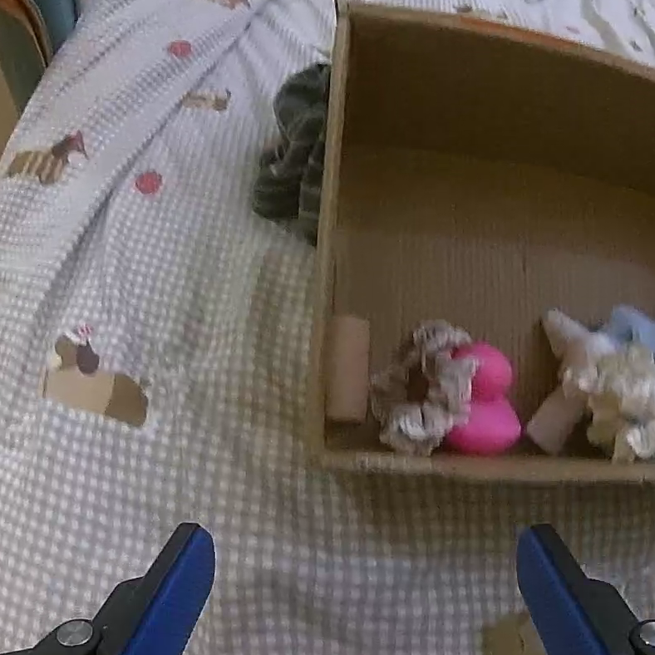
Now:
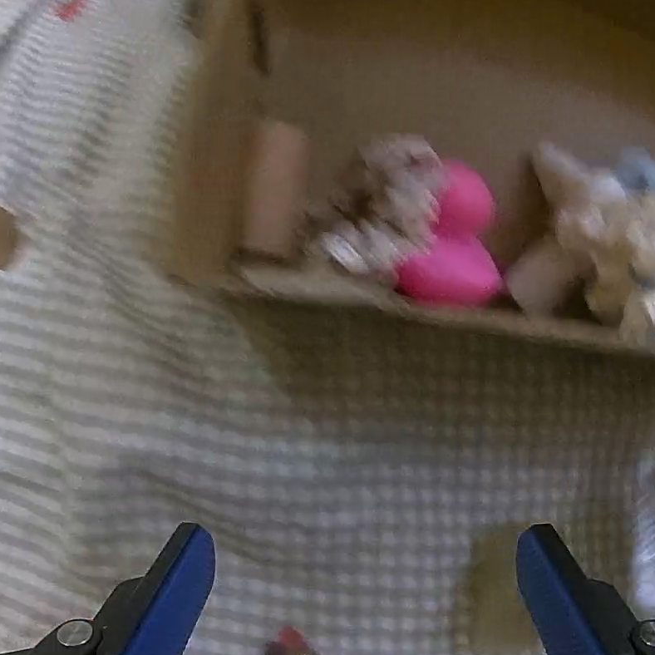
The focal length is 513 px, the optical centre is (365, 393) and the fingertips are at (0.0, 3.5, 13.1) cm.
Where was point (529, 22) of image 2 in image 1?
[536, 197]
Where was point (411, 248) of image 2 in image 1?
[457, 419]
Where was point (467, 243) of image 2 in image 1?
[497, 404]
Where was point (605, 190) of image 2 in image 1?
[598, 346]
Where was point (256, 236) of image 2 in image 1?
[340, 408]
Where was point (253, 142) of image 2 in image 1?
[332, 334]
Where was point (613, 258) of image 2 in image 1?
[604, 403]
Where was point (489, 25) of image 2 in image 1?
[504, 203]
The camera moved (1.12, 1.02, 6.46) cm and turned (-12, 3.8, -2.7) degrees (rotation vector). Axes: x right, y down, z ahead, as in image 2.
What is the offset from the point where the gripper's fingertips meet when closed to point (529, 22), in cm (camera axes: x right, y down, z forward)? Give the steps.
Match in image 1: (536, 197)
Lens distortion: too large to triangulate
Estimated depth ≈ 18.9 cm
Right of the camera ≈ 7.8 cm
Down from the camera ≈ -17.7 cm
Offset = (right, down, depth) - fingertips = (7.8, -17.7, 18.9) - (0.0, 3.5, 13.1) = (7.8, -21.2, 5.8) cm
Is that point where the fingertips would close? no
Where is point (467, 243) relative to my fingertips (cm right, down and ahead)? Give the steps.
Match in image 1: (497, 404)
Lens distortion: too large to triangulate
Estimated depth ≈ 16.8 cm
Right of the camera ≈ 3.5 cm
Down from the camera ≈ -5.1 cm
Offset = (right, down, depth) - fingertips = (3.5, -5.1, 16.8) - (0.0, 3.5, 13.1) = (3.5, -8.6, 3.7) cm
Is that point where the fingertips would close? no
